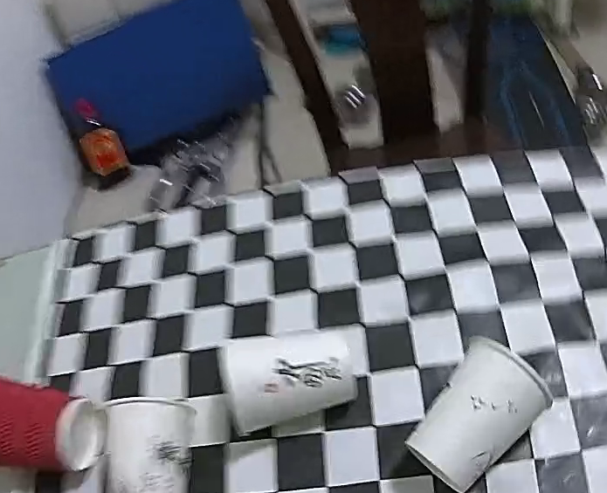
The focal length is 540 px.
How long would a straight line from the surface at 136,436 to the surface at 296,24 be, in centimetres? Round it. 74
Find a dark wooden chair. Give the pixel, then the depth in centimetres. 379,7, 86 cm
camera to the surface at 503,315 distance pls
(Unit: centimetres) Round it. 41
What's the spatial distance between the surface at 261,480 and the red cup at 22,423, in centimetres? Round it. 20
